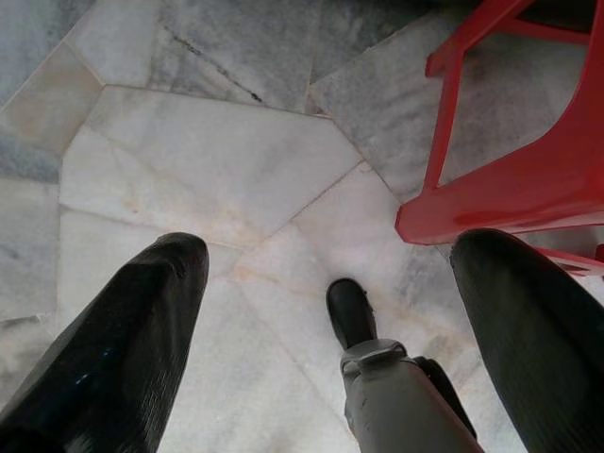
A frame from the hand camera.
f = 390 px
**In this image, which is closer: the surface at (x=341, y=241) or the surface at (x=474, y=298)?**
The surface at (x=474, y=298) sits closer.

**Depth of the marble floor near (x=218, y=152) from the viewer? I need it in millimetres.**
I'd say 677mm.

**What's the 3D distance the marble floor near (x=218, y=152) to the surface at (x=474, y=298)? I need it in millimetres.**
roughly 632mm

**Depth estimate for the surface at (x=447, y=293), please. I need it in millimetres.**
Maybe 657mm.

